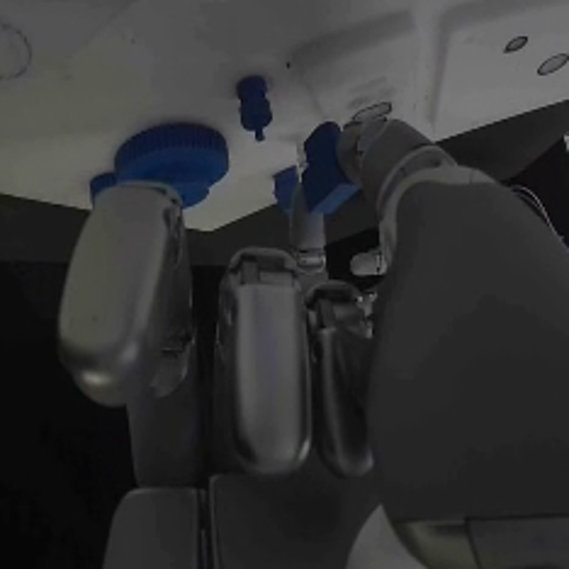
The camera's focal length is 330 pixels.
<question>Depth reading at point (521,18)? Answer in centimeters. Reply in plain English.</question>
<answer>From the lens, point (521,18) is about 9.7cm away.</answer>
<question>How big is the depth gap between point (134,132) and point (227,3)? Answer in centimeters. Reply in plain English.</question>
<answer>Along the optical axis, point (134,132) is offset behind point (227,3) by 5.2cm.</answer>
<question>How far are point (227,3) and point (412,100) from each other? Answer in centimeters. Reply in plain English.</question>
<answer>The straight-line distance between point (227,3) and point (412,100) is 12.4cm.</answer>
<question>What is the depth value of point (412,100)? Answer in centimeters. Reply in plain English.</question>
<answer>Along the camera's viewing axis, point (412,100) is 16.9cm out.</answer>
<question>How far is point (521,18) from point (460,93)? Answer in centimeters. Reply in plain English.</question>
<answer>The distance from point (521,18) to point (460,93) is 7.0cm.</answer>
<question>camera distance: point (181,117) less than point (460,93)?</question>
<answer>yes</answer>
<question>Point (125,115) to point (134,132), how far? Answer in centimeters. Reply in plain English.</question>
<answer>The Euclidean distance from point (125,115) to point (134,132) measures 1.3cm.</answer>
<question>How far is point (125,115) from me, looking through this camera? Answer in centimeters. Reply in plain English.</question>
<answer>Point (125,115) appears at a camera distance of 13.1cm.</answer>
